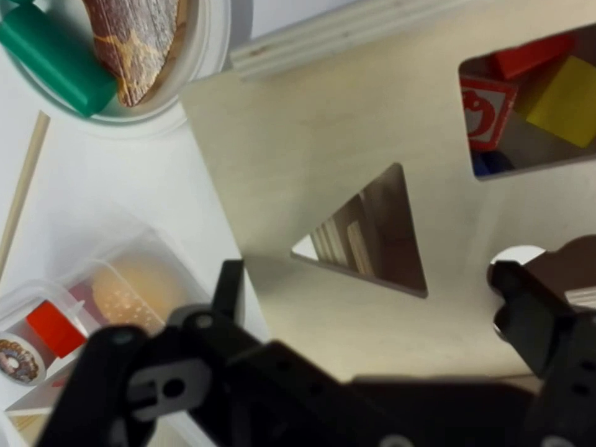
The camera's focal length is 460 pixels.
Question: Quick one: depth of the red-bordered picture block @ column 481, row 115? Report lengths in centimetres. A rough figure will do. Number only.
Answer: 22

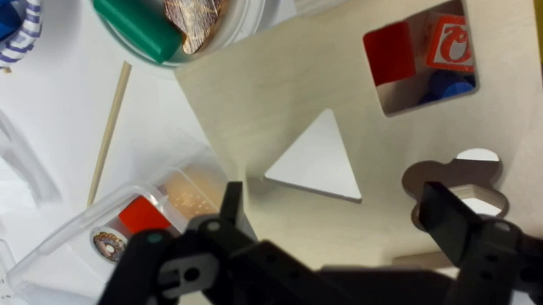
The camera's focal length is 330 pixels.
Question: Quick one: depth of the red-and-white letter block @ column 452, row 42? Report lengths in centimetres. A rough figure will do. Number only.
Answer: 21

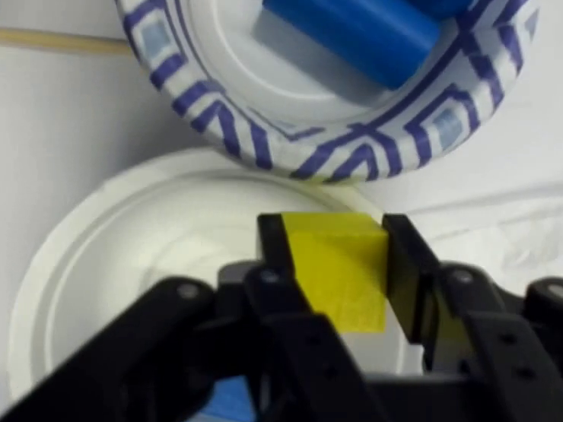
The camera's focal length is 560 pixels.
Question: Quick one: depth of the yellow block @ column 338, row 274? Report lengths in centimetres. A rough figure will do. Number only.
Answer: 16

